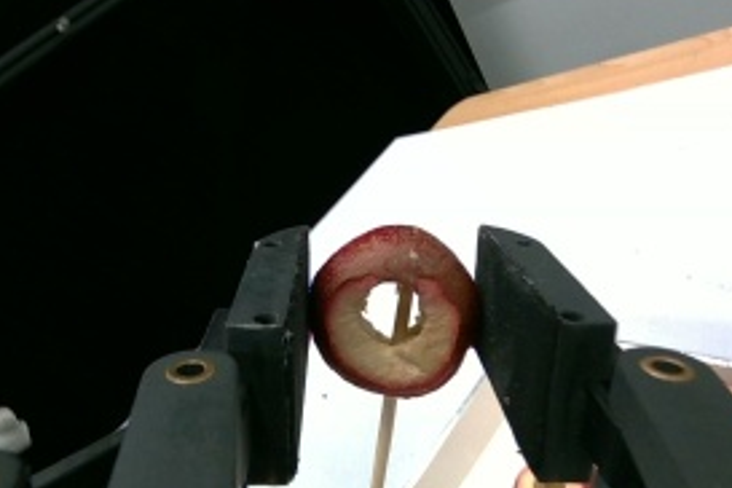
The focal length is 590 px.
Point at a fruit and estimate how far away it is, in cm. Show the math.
Pixel: (398, 366)
Edges: (394, 226), (394, 395)
Size in pixels = 395 - 226 = 169 px
Real size ~ 2.5 cm
Distance = focal length * real size / size in pixels = 590 * 2.5 / 169 = 8.7 cm
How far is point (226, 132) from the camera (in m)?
1.375
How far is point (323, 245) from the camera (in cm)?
54.2
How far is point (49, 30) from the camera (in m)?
1.146
